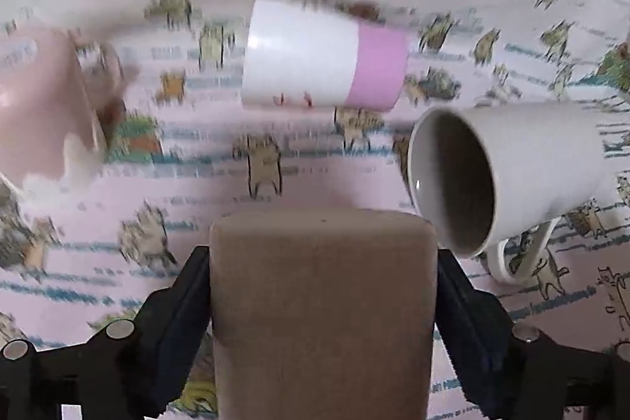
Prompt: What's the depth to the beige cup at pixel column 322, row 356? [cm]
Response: The beige cup at pixel column 322, row 356 sits about 8.6cm away.

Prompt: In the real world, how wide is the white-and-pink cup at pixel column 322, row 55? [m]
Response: Just about 0.070m.

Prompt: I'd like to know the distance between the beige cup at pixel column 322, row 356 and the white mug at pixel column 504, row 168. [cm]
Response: The distance is about 12.8cm.

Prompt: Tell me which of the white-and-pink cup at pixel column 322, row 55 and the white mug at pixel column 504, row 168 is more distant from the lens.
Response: the white-and-pink cup

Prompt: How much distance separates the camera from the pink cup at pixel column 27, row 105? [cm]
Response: Its depth is about 15.6cm.

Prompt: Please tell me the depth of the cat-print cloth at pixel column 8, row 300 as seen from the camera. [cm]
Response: Close to 15.9cm.

